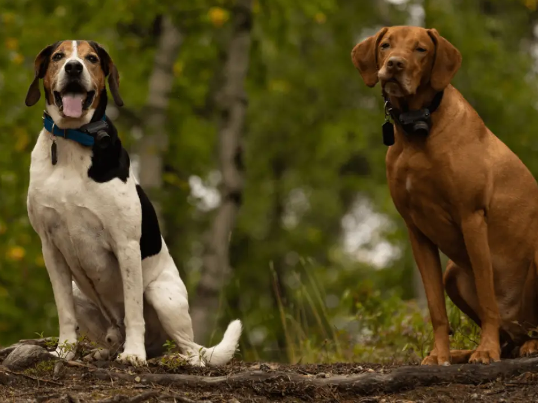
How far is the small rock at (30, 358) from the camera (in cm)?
509.4
